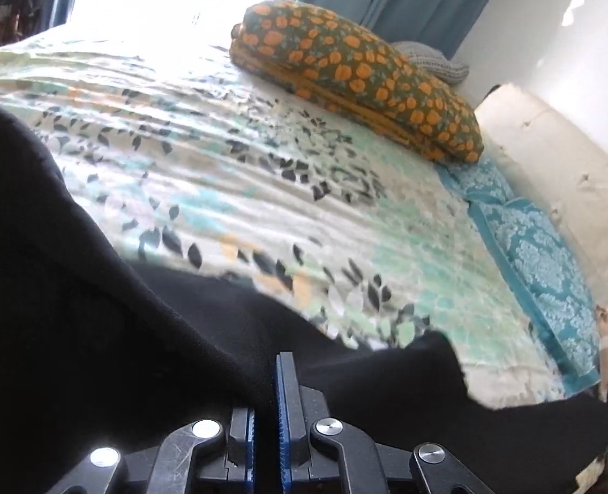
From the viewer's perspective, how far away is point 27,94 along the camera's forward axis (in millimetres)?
372

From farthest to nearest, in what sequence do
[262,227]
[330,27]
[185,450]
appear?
[330,27], [262,227], [185,450]

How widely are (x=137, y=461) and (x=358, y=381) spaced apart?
0.116 metres

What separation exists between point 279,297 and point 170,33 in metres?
1.127

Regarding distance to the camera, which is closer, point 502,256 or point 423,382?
point 423,382

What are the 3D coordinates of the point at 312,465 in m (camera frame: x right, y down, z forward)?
(0.003, 0.050, 0.064)

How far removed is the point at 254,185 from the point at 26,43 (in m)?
0.798

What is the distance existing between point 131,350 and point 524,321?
0.815m

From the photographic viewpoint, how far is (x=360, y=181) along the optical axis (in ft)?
2.325

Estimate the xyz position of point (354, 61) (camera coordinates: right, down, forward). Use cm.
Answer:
(16.4, -55.3, 87.0)

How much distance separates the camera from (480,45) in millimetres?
1822

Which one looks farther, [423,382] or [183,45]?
[183,45]

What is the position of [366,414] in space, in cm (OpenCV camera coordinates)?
(3.3, 8.2, 14.8)

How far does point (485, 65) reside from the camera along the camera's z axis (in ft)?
5.768

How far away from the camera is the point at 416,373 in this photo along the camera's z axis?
0.171m

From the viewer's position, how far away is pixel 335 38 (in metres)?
0.831

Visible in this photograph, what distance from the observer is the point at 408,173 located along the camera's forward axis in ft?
2.993

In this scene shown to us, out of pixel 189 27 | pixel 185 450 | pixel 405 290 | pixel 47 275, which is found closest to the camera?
pixel 185 450

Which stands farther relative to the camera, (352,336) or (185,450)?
(352,336)

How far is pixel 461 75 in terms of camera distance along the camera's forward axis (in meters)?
1.910

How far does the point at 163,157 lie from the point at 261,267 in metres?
0.209

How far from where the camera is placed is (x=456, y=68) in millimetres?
1895

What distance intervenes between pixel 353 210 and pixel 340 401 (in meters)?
0.472
